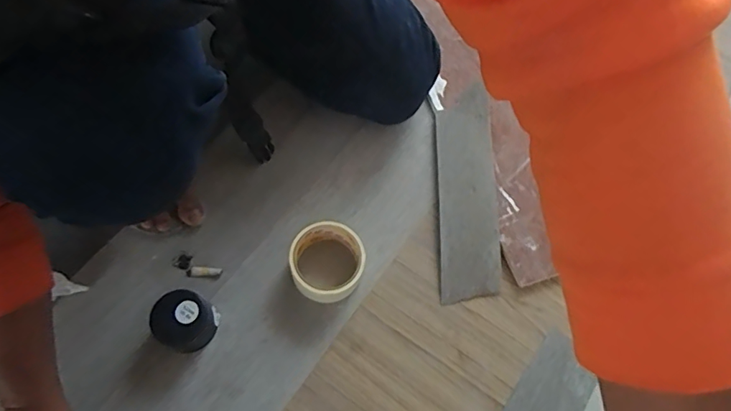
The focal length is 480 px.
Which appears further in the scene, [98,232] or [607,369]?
[98,232]

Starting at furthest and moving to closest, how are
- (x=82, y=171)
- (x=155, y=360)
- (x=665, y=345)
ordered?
1. (x=155, y=360)
2. (x=82, y=171)
3. (x=665, y=345)

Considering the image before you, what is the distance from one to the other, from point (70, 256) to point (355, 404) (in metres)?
0.393

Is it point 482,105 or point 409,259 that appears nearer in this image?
point 409,259

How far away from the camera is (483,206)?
2.180 ft

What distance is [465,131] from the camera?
2.353 ft

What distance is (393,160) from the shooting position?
699 millimetres

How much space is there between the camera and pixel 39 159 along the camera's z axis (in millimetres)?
305

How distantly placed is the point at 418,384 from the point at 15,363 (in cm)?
41.7

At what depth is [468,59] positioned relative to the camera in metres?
0.760

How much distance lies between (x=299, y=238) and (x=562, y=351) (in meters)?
0.361

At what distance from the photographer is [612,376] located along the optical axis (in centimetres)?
23.1

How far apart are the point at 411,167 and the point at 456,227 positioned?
0.366ft

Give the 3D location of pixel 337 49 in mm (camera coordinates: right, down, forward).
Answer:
(-34, -188, 580)

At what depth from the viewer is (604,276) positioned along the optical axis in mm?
216

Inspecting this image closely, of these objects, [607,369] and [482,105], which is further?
[482,105]

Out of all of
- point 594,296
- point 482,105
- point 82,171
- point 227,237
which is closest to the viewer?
point 594,296

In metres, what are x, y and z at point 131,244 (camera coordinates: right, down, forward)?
(-0.298, 0.050, 0.610)

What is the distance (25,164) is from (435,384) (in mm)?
471

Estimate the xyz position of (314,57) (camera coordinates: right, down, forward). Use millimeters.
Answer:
(-61, -179, 581)

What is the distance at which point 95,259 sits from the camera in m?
0.597

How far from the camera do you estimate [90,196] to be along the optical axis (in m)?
0.323

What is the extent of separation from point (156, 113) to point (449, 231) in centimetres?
44.1
